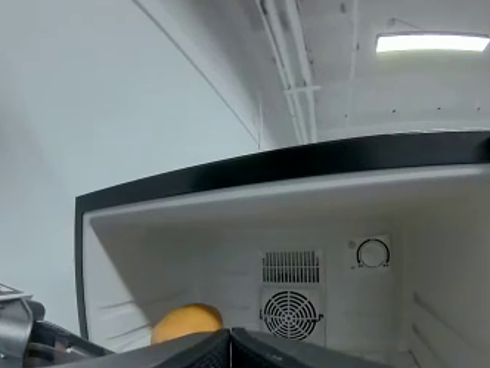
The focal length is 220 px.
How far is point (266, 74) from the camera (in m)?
2.38
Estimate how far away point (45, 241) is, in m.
0.39
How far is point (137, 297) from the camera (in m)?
0.27
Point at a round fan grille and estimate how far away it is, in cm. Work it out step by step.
Pixel: (290, 315)
Edge pixels: (263, 314), (318, 314)
Size in the image = 318 - 263 = 55 px
Real size ~ 8.0 cm
Distance = focal length * real size / size in the image = 220 * 8.0 / 55 = 32.0 cm
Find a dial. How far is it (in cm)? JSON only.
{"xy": [371, 254], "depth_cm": 27.0}
